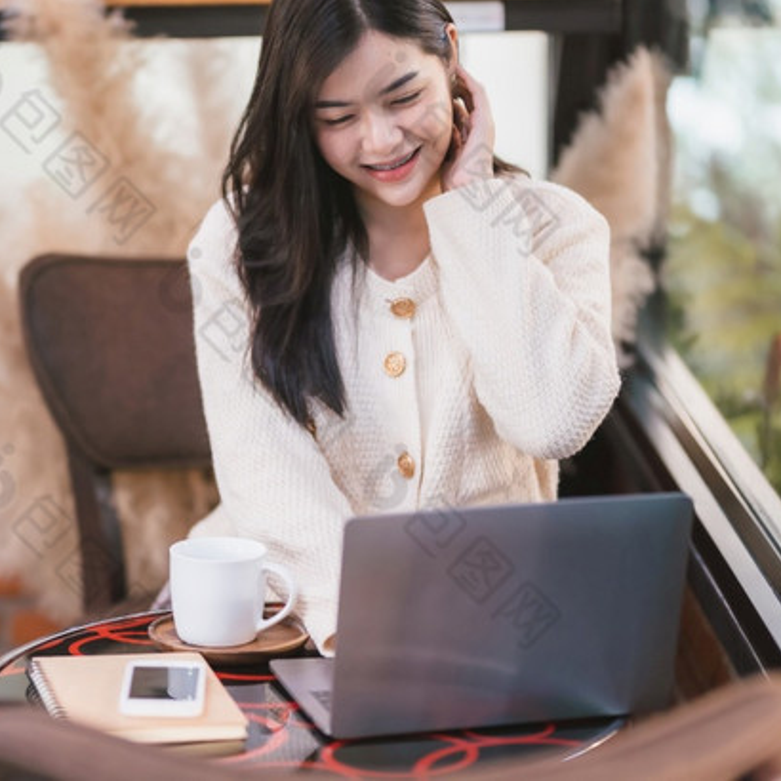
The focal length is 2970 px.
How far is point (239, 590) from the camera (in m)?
3.075
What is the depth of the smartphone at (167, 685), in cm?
290.6
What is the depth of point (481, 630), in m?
2.792
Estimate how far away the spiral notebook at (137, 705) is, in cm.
288.6
